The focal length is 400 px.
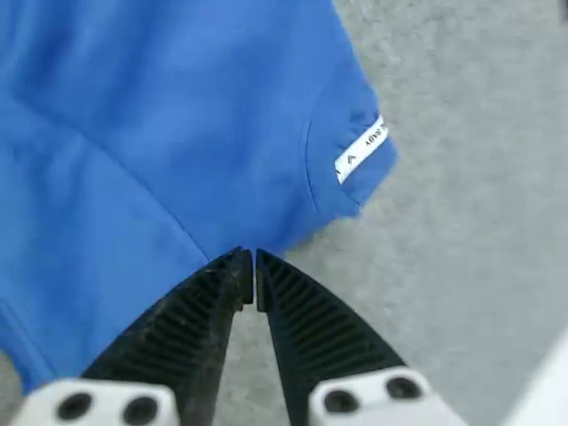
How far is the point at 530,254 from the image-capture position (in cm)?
39.0

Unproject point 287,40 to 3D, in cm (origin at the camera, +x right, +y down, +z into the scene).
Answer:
(0.4, -8.3, 20.1)

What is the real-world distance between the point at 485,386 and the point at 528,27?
32.7 cm

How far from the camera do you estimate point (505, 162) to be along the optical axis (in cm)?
33.9

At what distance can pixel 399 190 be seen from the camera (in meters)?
0.283

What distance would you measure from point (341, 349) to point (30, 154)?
154 mm

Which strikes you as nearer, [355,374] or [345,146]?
[355,374]

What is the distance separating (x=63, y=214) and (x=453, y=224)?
273mm

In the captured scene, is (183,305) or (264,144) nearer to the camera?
(183,305)

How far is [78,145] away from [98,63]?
3.7 centimetres

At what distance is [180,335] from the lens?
94 millimetres

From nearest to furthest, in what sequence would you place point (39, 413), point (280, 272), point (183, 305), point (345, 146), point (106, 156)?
point (39, 413)
point (183, 305)
point (280, 272)
point (106, 156)
point (345, 146)

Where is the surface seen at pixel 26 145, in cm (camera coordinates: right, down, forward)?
(-10.6, -2.6, 17.0)

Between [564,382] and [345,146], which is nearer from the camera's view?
[345,146]

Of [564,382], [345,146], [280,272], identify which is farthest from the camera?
[564,382]

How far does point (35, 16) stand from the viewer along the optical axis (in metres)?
0.157

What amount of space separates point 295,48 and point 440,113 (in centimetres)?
13.6

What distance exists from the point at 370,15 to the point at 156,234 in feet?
0.578

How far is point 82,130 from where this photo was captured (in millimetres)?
179

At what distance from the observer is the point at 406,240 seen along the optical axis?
0.296m

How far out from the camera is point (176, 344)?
0.091 m

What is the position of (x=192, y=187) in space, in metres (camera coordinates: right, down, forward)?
(-0.044, -0.010, 0.203)

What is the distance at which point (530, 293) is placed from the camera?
404 millimetres
